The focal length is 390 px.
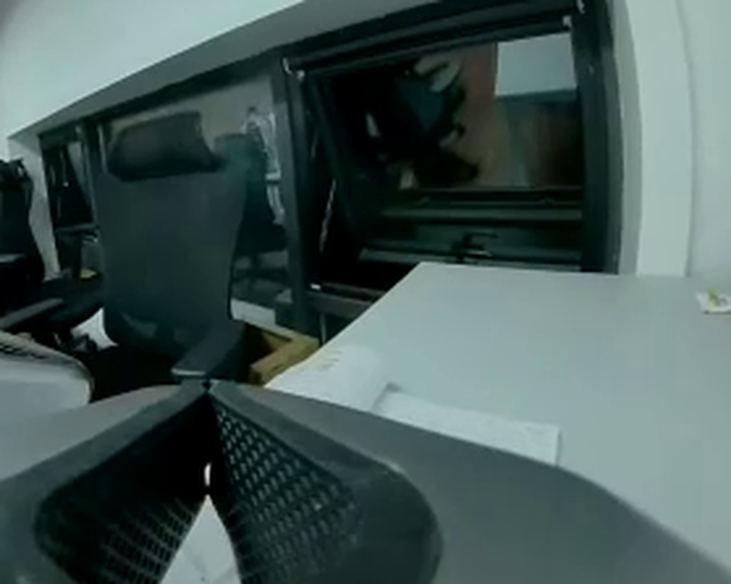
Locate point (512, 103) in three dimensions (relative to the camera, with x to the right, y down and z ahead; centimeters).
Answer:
(55.7, -62.9, 137.3)

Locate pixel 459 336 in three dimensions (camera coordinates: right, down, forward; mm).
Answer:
(126, 60, 574)

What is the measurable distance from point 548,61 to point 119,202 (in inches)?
55.76

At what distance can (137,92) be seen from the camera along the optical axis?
144.8cm

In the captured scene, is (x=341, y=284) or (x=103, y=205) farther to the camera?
(x=341, y=284)

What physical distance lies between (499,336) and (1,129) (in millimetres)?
3419

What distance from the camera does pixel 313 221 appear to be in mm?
1390

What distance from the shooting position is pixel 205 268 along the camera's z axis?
39.13 inches

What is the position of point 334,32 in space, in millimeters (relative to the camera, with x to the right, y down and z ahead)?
(-46, -759, 1042)

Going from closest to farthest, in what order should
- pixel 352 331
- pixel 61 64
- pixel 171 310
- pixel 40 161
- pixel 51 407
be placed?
pixel 51 407 < pixel 352 331 < pixel 171 310 < pixel 61 64 < pixel 40 161

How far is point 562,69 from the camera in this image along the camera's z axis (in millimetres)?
1168

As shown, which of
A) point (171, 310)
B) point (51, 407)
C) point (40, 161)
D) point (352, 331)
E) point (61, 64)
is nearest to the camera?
point (51, 407)

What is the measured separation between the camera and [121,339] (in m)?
1.09

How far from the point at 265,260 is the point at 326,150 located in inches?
22.97

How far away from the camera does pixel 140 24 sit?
1011 millimetres

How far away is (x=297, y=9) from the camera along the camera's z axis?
32.38 inches

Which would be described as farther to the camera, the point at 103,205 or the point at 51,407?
the point at 103,205

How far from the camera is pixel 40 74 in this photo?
1.45 m

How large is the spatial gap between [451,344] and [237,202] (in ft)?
2.16

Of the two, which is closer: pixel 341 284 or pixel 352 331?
pixel 352 331

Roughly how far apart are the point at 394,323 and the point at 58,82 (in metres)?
2.01

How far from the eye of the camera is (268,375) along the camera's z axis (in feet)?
4.25
